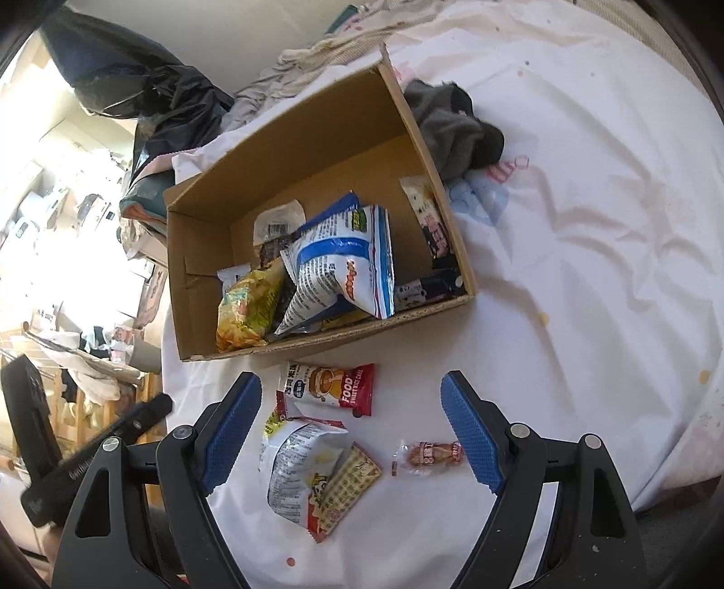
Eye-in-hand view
### Which one's nearer, the spot at pixel column 377, row 296 or the spot at pixel column 226, row 172?
The spot at pixel column 377, row 296 is the nearer one.

### More than 0.33m between the camera and the white packet @ column 300, row 461? (Y/N)
N

### Find the distance between the spot at pixel column 384, row 431 and the camera. I need it in metres.
It's roughly 0.207m from the lens.

